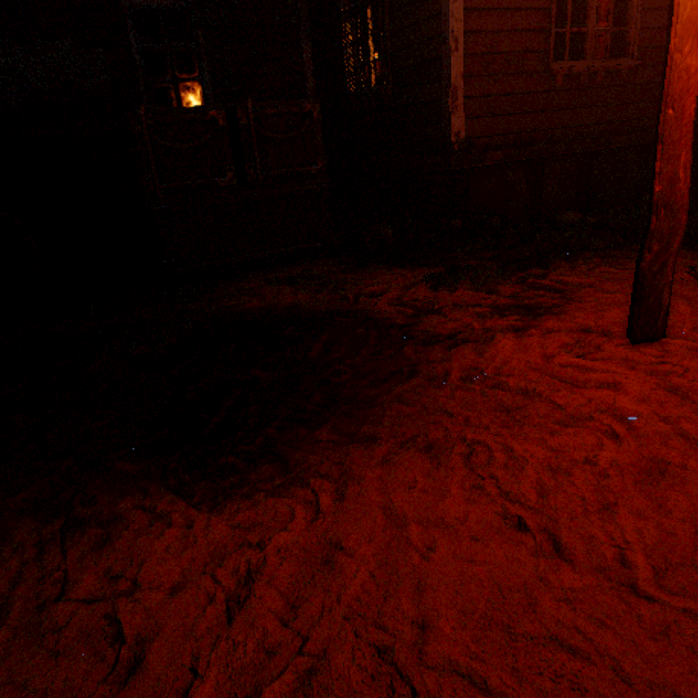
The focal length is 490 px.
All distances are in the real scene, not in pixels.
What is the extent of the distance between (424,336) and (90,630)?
8.13ft

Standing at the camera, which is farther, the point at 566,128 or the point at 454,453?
the point at 566,128

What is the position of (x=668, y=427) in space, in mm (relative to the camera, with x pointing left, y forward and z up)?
(-1473, 2302, -349)

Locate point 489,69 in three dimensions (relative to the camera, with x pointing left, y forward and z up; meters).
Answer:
(-1.55, 5.11, 3.10)

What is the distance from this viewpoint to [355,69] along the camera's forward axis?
7085 mm

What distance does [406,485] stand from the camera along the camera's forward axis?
211cm

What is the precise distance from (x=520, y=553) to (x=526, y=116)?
5.33m

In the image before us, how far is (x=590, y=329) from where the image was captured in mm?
3347

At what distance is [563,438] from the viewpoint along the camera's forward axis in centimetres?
229

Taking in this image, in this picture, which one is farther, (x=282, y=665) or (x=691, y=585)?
(x=691, y=585)

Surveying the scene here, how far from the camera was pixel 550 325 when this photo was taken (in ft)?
11.2

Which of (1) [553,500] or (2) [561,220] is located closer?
(1) [553,500]

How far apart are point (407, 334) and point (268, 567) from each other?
81.0 inches

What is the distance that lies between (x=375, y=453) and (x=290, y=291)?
8.68 ft

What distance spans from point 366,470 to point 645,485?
112cm

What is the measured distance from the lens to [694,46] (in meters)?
2.36

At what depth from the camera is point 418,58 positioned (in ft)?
17.7

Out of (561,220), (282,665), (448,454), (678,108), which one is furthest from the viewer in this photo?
(561,220)

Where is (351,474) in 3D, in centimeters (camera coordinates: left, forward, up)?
(-1, 221, -54)

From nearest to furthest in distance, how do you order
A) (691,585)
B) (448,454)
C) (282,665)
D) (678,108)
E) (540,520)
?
(282,665) < (691,585) < (540,520) < (448,454) < (678,108)

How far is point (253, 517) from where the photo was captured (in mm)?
2025

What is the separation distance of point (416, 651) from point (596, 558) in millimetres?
697

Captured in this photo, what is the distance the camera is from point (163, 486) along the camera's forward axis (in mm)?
2241
